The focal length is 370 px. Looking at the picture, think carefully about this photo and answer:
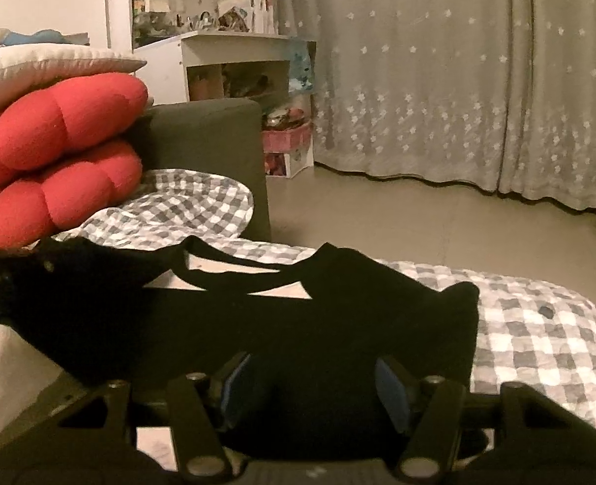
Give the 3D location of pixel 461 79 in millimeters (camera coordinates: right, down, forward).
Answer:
(716, -747, 1414)

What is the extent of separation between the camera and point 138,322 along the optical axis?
252 mm

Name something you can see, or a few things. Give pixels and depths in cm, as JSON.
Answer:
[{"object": "white pillow", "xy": [35, 69], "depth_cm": 43.4}]

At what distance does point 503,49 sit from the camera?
4.062 ft

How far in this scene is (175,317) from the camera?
0.848 feet

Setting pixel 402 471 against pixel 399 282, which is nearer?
pixel 402 471

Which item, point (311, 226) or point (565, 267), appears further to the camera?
point (311, 226)

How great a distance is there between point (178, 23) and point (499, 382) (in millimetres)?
1737

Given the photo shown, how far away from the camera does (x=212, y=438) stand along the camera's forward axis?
0.208 feet

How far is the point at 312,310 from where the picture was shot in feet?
0.852

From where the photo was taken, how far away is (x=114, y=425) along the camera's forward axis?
6.5 cm

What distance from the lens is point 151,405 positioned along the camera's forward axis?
81 mm

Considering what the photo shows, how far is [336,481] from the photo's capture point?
5.0 cm

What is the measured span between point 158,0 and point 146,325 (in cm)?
138.4

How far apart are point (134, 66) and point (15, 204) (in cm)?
36.7

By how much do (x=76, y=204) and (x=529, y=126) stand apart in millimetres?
1647

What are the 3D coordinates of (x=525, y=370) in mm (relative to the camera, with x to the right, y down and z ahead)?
(152, 82, 199)

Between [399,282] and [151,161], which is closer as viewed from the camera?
[399,282]
